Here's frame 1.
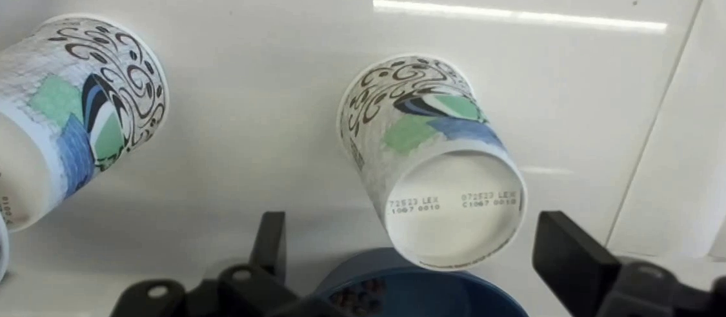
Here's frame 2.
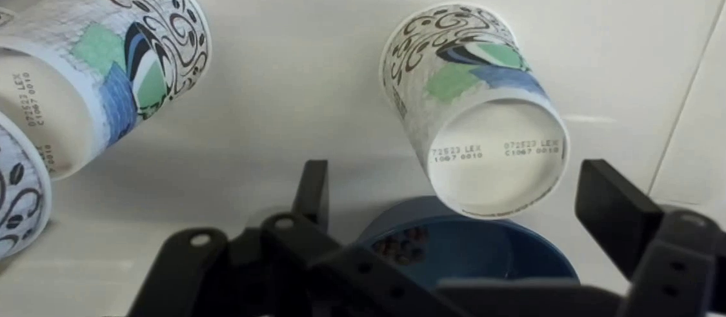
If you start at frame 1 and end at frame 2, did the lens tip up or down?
down
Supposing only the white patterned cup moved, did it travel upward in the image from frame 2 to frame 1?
no
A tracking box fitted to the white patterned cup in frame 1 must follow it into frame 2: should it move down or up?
up
